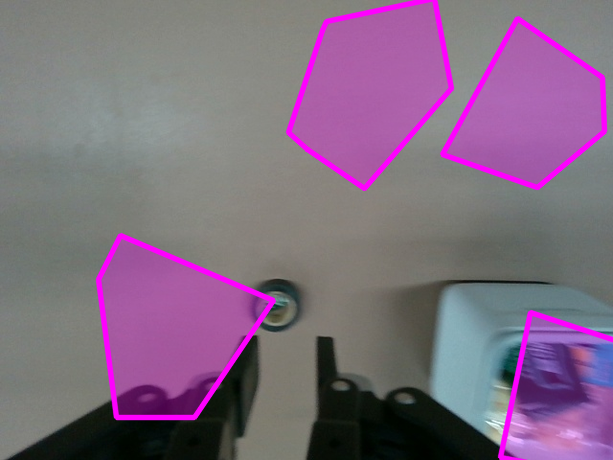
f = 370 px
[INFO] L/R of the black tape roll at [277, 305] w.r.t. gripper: left
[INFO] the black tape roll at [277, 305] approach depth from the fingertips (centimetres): 21
